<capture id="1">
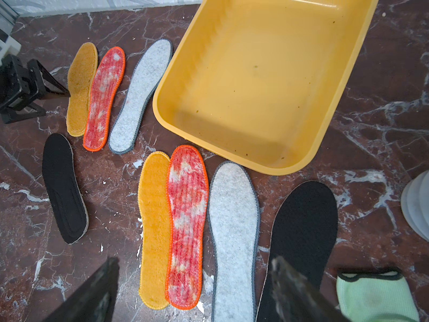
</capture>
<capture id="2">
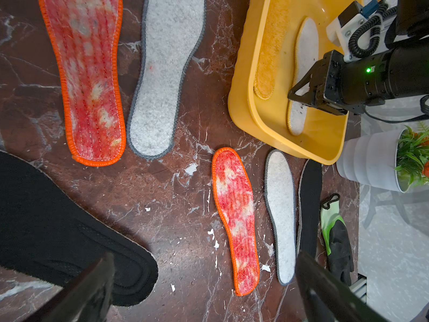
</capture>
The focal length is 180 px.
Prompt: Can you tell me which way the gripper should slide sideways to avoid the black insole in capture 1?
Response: right

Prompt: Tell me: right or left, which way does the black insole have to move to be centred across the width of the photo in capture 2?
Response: right

